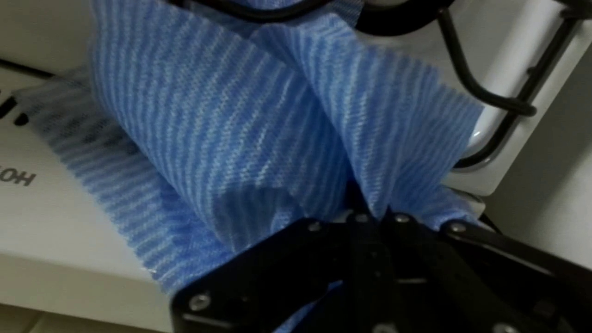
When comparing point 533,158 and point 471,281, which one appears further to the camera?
point 533,158

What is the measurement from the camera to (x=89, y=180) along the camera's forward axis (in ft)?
0.526

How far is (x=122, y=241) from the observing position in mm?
149

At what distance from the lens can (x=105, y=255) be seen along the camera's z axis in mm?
144

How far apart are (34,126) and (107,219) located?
0.216 feet

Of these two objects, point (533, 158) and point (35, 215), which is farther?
point (533, 158)

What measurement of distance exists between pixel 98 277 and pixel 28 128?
8.7cm

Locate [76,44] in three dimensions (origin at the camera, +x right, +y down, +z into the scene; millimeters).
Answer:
(-128, -71, 195)

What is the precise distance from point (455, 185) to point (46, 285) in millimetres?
250

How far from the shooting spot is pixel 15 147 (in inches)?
6.31

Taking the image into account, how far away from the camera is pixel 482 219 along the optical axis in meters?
0.362

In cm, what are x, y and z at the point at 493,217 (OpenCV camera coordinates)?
(20.4, 5.2, 35.5)

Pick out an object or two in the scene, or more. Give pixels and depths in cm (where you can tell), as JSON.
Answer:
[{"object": "blue fabric", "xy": [231, 120]}, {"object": "white back panel", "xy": [70, 226], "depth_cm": 14.6}, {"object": "burner grate", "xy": [511, 106], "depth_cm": 20.0}]

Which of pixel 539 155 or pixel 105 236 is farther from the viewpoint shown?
pixel 539 155

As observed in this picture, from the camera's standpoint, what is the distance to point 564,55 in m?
0.214

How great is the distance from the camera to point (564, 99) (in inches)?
11.24

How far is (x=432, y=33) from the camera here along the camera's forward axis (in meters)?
0.225

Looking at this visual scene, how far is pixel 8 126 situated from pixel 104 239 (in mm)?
80
